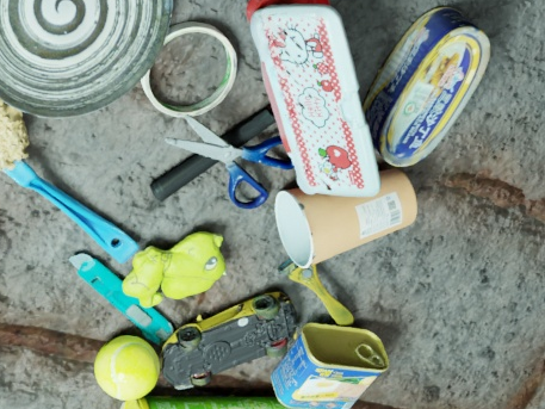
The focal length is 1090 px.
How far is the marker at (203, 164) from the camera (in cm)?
101.0
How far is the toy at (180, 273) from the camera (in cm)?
106.8
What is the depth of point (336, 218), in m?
1.027
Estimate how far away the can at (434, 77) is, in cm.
102.2
